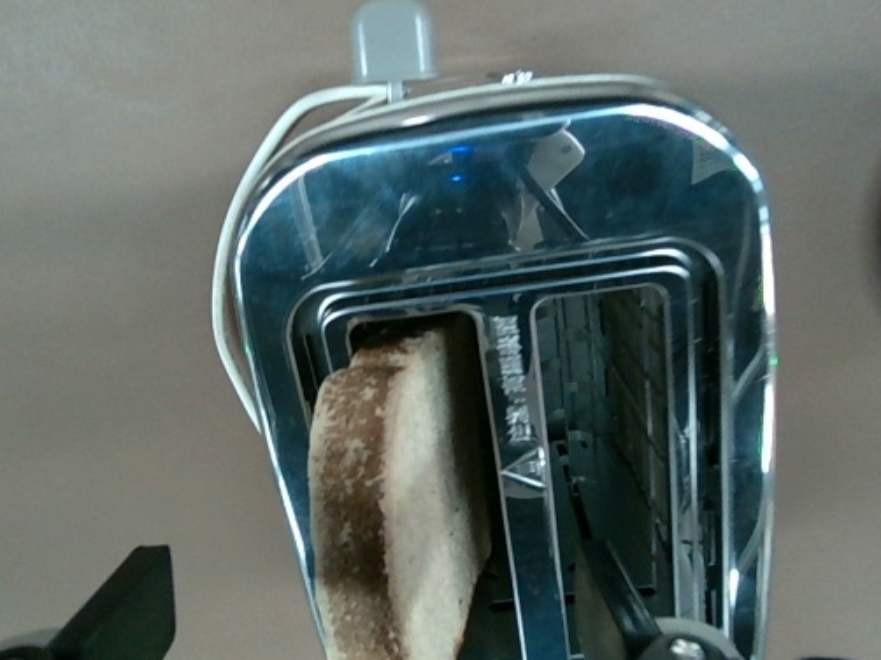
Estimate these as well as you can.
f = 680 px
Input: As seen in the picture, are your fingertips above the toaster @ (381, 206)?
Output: no
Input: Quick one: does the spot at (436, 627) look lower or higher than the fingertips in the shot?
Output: lower
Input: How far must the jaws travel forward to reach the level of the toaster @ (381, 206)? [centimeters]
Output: 2.4 cm
